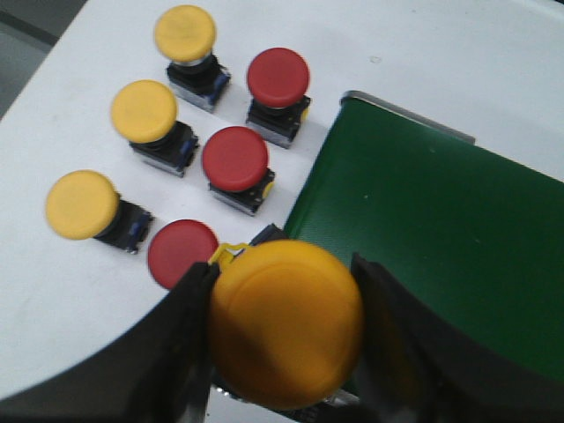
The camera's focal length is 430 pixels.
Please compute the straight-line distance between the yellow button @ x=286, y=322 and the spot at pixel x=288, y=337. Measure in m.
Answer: 0.004 m
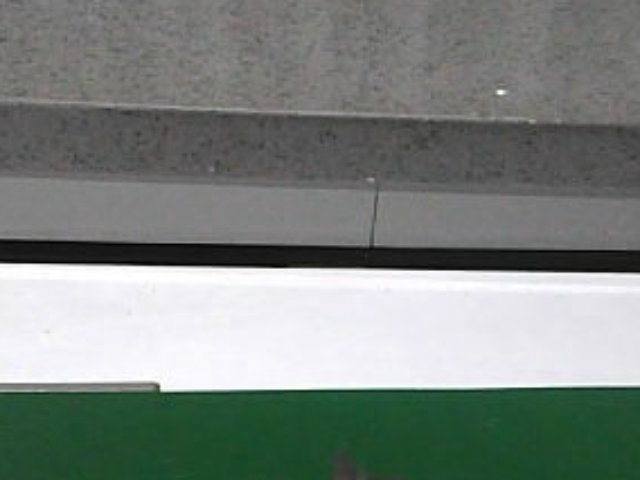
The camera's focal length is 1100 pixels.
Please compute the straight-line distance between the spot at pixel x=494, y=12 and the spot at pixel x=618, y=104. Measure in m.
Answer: 0.136 m
